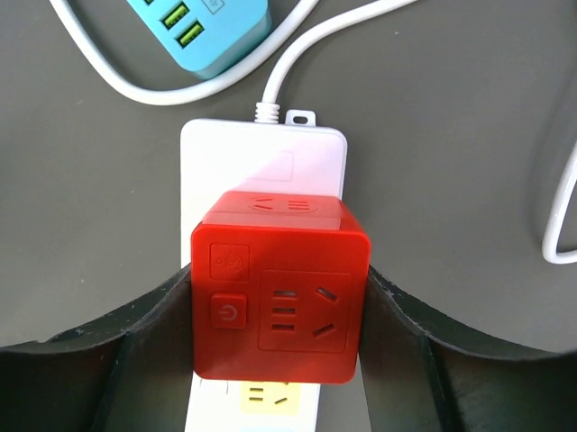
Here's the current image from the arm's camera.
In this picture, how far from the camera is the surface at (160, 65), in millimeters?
Around 181 millimeters.

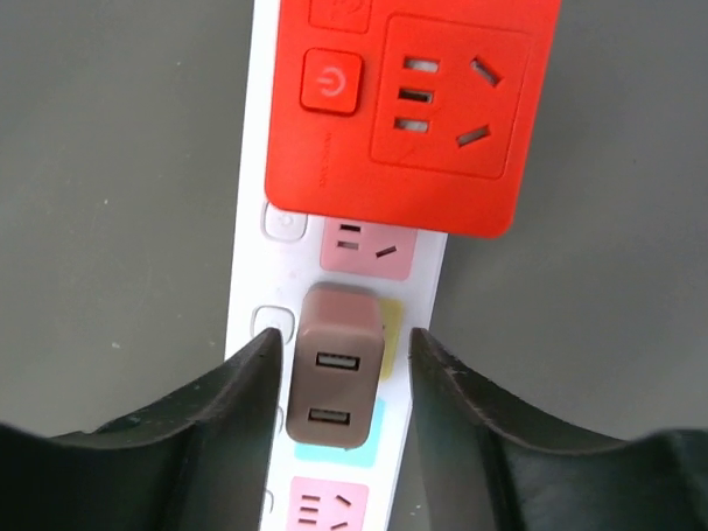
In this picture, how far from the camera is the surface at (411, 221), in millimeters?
Around 107 millimeters.

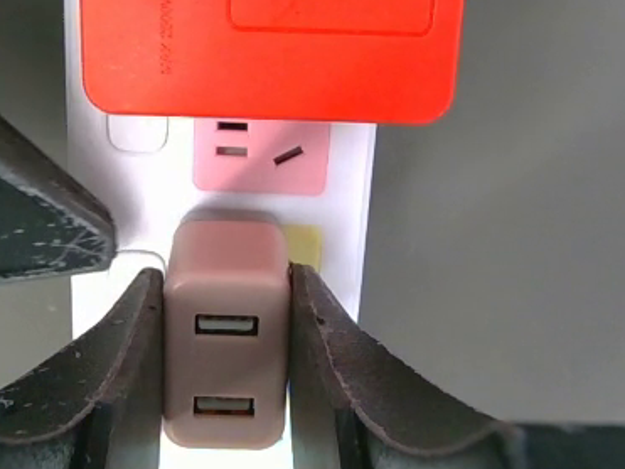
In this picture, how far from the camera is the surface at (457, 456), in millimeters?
Around 34 millimeters.

